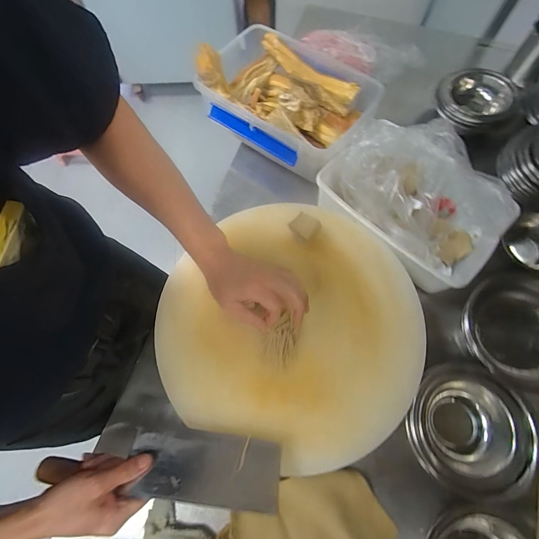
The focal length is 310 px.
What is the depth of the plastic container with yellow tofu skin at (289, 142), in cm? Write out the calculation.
Edges: (196, 65), (340, 148)
Physical size ≈ 36.0 cm
Size in pixels = sqrt((340 - 196)^2 + (148 - 65)^2) = 166 px
Distance from the camera = focal length * physical size / size in pixels = 310 * 36.0 / 166 = 67.2 cm
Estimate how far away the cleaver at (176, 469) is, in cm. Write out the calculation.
Edges: (95, 448), (279, 470)
Physical size ≈ 25.2 cm
Size in pixels = sqrt((279 - 95)^2 + (470 - 448)^2) = 185 px
Distance from the camera = focal length * physical size / size in pixels = 310 * 25.2 / 185 = 42.2 cm
